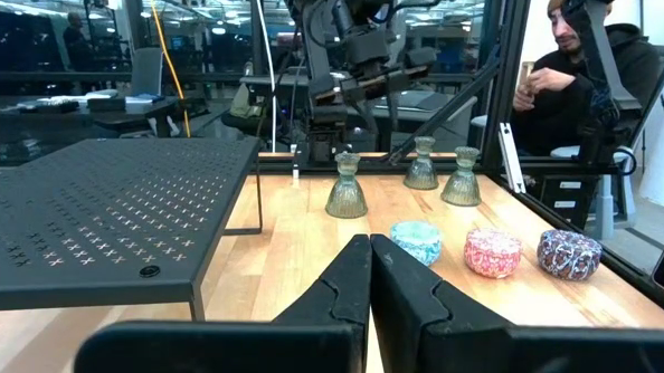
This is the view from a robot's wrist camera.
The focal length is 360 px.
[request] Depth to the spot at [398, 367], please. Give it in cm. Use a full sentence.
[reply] From where the picture was taken, the spot at [398, 367] is about 7.3 cm away.
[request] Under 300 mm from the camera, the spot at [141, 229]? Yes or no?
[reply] yes
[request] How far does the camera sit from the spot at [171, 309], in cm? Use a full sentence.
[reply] The camera sees the spot at [171, 309] at a depth of 36.1 cm.
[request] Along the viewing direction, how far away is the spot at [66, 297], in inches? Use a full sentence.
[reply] In camera coordinates, the spot at [66, 297] has a depth of 6.8 in.
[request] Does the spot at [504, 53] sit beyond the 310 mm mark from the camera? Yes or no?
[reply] yes
